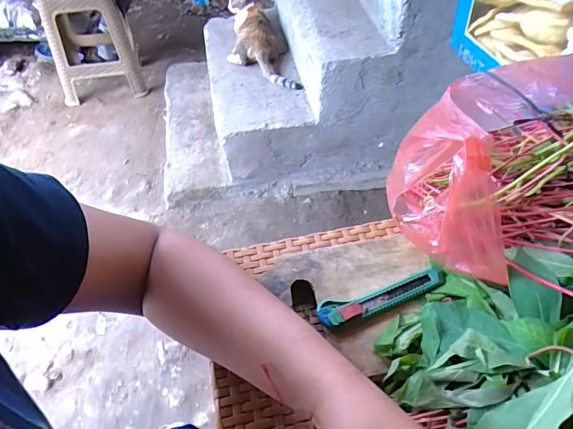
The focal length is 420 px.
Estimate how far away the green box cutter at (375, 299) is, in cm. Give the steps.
Edges: (318, 318), (443, 277)
Physical span across the line of sight: about 13.8 cm
Apparent span = sqrt((443 - 318)^2 + (318 - 277)^2) = 132 px
Distance = focal length * physical span / apparent span = 420 * 13.8 / 132 = 43.9 cm
